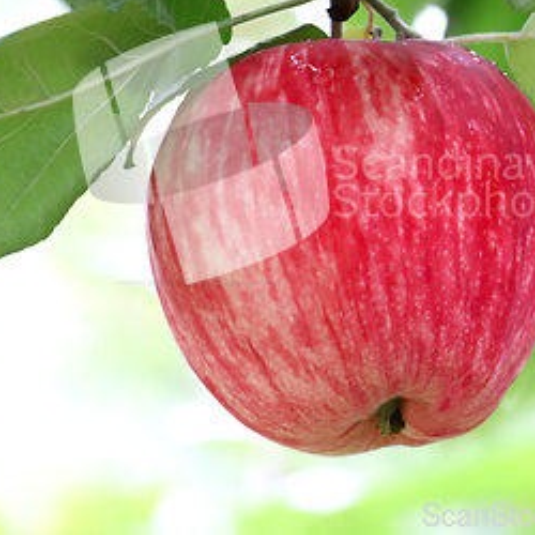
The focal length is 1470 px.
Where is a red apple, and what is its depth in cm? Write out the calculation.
Position in the image: (358, 238)
Opposite edges: (247, 422), (474, 54)
Size in pixels = √((474 - 247)² + (422 - 54)²) = 432 px
Real size ≈ 7.5 cm
Distance = focal length × real size / size in pixels = 1470 × 7.5 / 432 = 25.5 cm
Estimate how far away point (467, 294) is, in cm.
25.6
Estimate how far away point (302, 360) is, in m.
0.26
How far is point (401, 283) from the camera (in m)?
0.25
